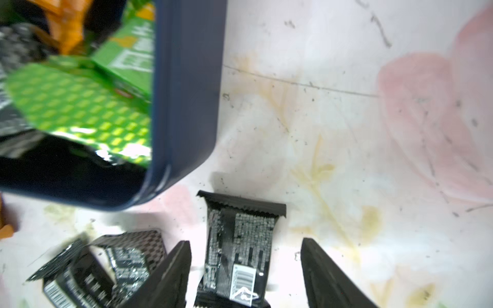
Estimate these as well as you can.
Question: Does the black packet near (242,219) lie closer than 3 cm to the tips of the claw? Write 1 for yes and 0 for no.
Answer: 1

Question: How far left or right of the fingertips is the green cookie packet near (67,100)?
Answer: Left 6.7 cm.

Question: Work out whether, in its camera frame, the gripper shifts up or down to point straight at the green cookie packet near (67,100).
Answer: Up.

